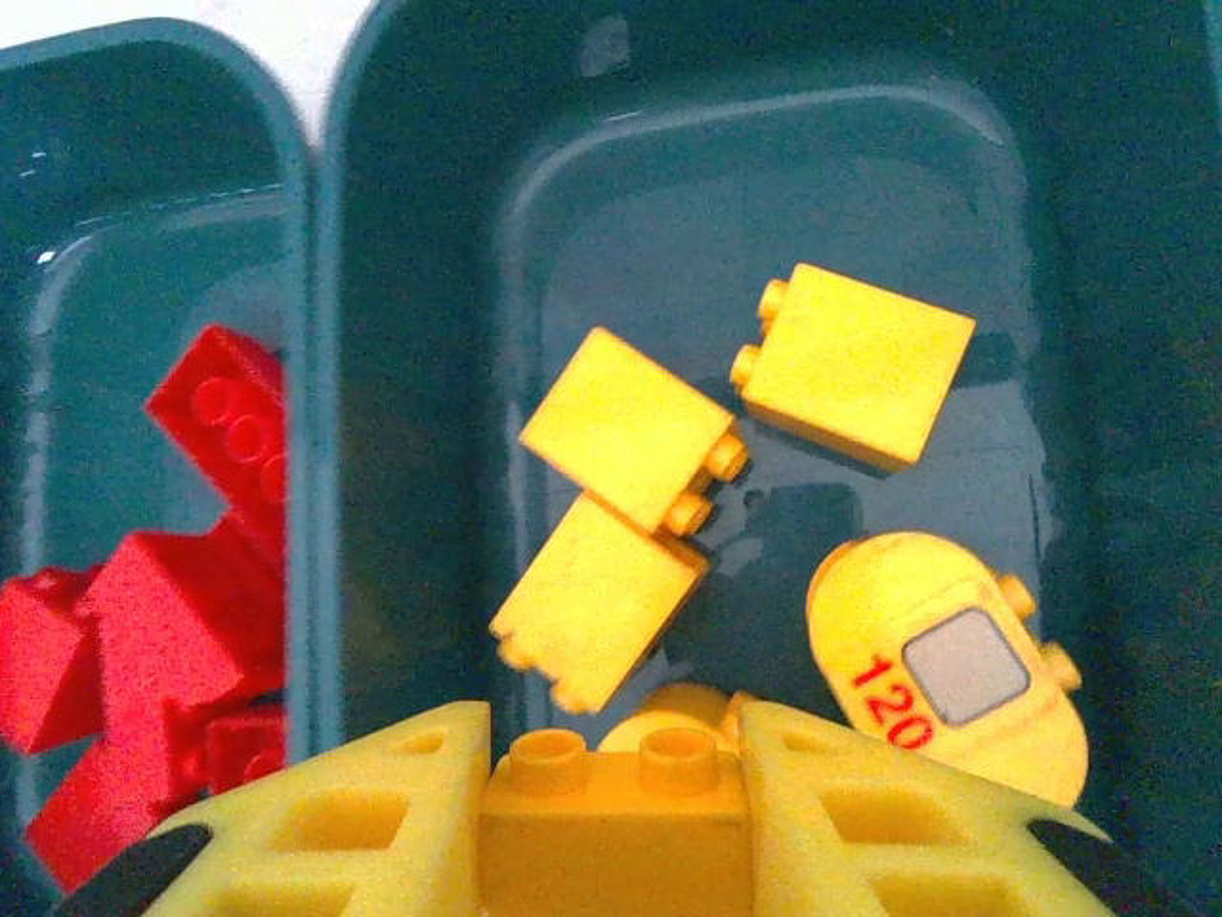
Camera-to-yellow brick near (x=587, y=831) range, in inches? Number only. 3.0
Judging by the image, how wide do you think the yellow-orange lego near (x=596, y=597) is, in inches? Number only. 1.2
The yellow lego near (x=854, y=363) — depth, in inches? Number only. 6.1
